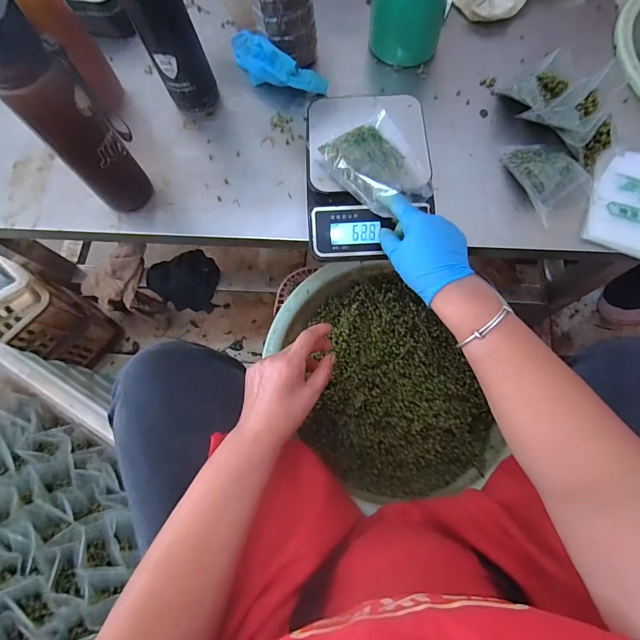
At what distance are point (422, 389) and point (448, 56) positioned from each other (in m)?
0.510

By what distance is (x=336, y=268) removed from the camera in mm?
596

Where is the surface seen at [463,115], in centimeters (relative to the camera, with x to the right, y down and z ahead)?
(20.9, -29.7, 51.2)

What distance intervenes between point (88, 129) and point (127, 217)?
0.122m

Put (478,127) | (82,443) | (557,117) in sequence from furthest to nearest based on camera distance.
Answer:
(82,443), (478,127), (557,117)

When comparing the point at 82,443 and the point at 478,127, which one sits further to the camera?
the point at 82,443

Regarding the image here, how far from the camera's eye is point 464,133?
504 millimetres

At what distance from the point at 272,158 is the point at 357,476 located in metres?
0.457

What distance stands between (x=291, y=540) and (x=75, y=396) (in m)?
0.420

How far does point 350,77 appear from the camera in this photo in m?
0.551

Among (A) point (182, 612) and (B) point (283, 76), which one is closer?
(A) point (182, 612)

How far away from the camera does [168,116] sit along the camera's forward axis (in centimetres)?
55.9

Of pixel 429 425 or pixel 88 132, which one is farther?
pixel 429 425

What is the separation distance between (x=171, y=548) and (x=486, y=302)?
34.1 centimetres

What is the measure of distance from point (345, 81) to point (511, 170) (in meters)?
0.283

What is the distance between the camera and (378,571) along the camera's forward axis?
0.358 meters

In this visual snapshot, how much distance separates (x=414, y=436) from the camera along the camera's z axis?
0.494 meters

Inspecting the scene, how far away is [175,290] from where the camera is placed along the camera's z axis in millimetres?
695

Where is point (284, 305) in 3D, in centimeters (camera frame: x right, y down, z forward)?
(-5.1, -2.3, 57.1)

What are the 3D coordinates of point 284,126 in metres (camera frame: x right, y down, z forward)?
(-0.049, -0.278, 0.525)

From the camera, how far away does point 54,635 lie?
45.2 centimetres

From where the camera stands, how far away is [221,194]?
500 millimetres

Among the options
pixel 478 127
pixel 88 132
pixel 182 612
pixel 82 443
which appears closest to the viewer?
pixel 182 612
